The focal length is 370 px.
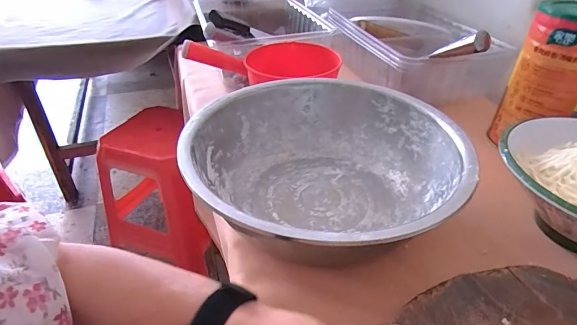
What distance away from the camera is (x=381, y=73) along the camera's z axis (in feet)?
2.555

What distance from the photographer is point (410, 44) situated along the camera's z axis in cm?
85.5

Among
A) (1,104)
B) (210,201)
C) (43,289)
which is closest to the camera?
(43,289)

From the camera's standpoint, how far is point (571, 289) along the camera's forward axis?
0.350m

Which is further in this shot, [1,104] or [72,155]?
[72,155]

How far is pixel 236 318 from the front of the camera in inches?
9.35

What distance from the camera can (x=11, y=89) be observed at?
105.6 cm

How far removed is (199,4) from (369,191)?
751 millimetres

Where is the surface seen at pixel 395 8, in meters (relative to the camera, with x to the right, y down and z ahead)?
(0.295, -0.423, 1.017)

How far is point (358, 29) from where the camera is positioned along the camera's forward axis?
786mm

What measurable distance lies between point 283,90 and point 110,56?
27.58 inches

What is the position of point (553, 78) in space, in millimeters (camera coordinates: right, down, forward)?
(380, -121, 529)

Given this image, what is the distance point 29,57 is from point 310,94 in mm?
903

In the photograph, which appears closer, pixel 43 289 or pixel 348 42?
pixel 43 289

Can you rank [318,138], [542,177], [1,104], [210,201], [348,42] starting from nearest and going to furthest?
[210,201]
[542,177]
[318,138]
[348,42]
[1,104]

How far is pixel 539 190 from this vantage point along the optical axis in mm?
383

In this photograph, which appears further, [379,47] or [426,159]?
[379,47]

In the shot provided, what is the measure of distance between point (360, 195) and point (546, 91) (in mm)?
314

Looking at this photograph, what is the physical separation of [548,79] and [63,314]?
63.5 cm

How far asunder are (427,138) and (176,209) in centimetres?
81.5

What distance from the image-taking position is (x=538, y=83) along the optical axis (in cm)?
54.2

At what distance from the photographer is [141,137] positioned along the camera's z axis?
1.069m

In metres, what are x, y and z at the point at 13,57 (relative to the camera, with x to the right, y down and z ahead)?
(-0.759, -0.289, 1.026)
